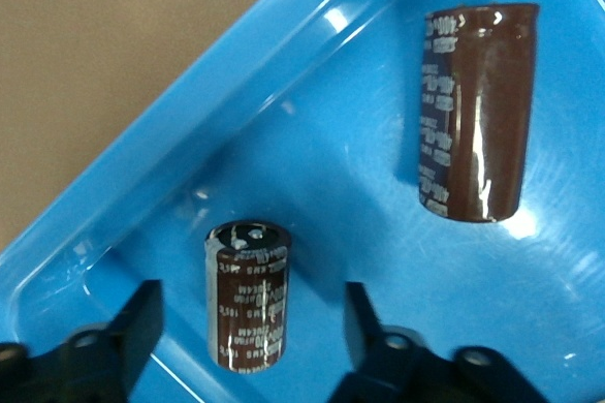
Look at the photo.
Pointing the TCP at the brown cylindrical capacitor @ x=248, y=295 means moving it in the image up.
